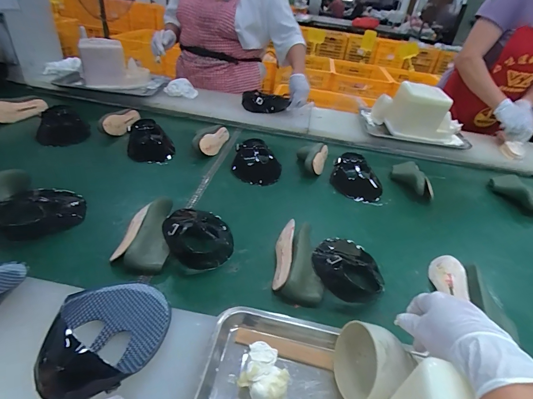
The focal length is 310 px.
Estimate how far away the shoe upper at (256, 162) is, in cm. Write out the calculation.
Endpoints: (231, 167), (281, 167)
True size ≈ 15.3 cm
Size in pixels = 281 - 231 = 50 px
Distance from the camera = focal length × true size / size in pixels = 310 × 15.3 / 50 = 94.9 cm
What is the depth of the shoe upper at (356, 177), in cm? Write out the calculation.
Endpoints: (329, 181), (380, 181)
True size ≈ 14.8 cm
Size in pixels = 380 - 329 = 51 px
Distance from the camera = focal length × true size / size in pixels = 310 × 14.8 / 51 = 90.0 cm
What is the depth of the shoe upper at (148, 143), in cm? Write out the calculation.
Endpoints: (127, 149), (175, 148)
True size ≈ 15.3 cm
Size in pixels = √((175 - 127)² + (149 - 148)²) = 48 px
Distance from the camera = focal length × true size / size in pixels = 310 × 15.3 / 48 = 98.8 cm
